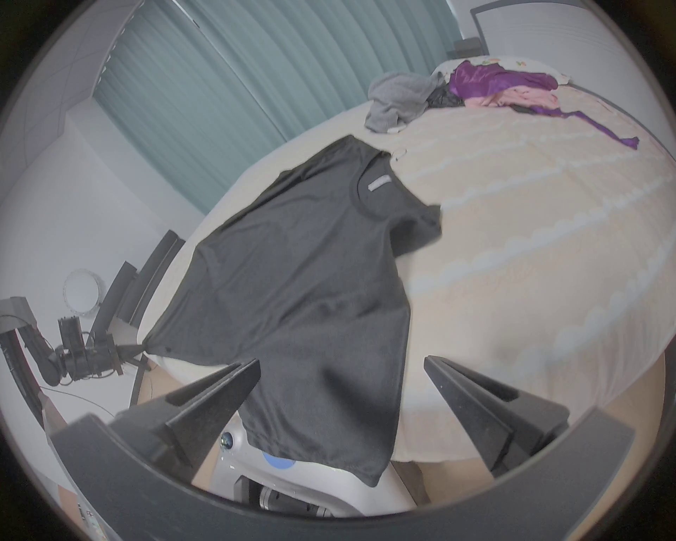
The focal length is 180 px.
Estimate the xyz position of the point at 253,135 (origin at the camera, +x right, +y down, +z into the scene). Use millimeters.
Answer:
(-775, -1242, 1349)

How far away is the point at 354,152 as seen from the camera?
31.5 centimetres

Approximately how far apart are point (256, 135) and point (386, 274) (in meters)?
1.899

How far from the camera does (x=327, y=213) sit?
0.781ft

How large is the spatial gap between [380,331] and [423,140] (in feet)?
1.062

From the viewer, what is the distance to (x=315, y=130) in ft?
2.830

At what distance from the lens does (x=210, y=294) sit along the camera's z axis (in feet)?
0.930

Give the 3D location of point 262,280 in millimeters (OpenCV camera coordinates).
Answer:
(-95, 13, 221)

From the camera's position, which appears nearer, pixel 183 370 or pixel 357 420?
pixel 357 420

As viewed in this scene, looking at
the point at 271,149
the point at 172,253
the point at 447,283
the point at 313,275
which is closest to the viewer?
the point at 447,283

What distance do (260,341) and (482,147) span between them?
37.0 centimetres

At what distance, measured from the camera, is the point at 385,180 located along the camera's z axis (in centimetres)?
22.5

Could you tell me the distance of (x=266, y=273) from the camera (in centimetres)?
22.6

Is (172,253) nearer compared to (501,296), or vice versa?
(501,296)

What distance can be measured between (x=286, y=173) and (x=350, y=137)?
161 mm

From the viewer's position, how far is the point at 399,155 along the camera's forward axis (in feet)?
0.840

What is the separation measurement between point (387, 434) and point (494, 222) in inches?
7.04

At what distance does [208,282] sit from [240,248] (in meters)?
0.097

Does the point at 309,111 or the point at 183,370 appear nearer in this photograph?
the point at 183,370

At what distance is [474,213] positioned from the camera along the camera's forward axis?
139 millimetres

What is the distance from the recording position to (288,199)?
13.40 inches

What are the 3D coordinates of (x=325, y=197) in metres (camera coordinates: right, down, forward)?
(-0.019, -0.113, 0.270)

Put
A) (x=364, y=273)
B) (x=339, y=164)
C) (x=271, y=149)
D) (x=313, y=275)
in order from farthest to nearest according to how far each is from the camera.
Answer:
(x=271, y=149) > (x=339, y=164) > (x=313, y=275) > (x=364, y=273)
